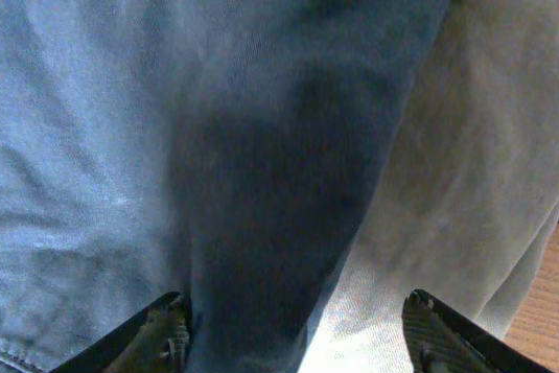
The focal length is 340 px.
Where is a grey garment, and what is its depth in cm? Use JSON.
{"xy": [519, 79], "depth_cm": 10.0}
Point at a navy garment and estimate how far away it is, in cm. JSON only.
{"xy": [181, 123], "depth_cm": 10.0}
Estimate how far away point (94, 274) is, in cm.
11.0
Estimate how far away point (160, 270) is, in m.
0.11
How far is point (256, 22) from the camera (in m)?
0.09
